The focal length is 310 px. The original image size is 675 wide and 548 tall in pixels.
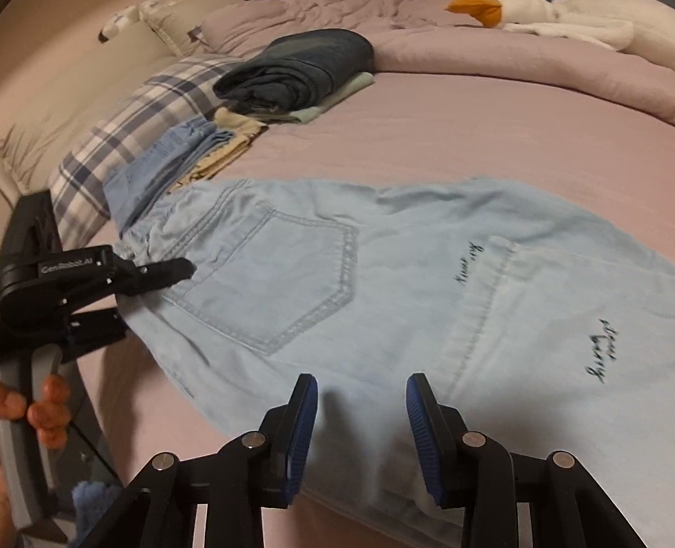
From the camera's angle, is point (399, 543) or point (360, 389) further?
point (360, 389)

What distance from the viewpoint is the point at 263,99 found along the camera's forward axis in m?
0.394

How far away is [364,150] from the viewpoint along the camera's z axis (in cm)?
29.0

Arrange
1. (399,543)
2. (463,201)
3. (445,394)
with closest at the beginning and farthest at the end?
(399,543)
(445,394)
(463,201)

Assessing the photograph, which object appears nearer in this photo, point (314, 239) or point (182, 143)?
point (314, 239)

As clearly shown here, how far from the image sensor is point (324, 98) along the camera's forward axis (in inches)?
15.95

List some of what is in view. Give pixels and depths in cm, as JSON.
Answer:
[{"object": "bed", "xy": [487, 126], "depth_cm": 26.7}, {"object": "light blue pants", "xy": [412, 301], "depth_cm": 15.6}]

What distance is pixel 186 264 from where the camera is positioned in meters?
0.212

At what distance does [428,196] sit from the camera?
0.189 m

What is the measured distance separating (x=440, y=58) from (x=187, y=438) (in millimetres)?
563

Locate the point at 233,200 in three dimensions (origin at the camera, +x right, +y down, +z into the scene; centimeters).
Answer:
(-8.4, -6.0, 23.5)

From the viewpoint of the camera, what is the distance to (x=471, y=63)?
36.5 cm

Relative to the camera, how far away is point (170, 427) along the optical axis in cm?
15.1

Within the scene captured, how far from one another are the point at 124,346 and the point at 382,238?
22.7cm

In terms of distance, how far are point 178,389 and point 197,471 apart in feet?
0.358

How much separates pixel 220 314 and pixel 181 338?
0.030 meters

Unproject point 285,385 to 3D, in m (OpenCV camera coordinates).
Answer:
(-0.026, 0.055, 0.144)

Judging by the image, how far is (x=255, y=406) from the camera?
0.140 metres
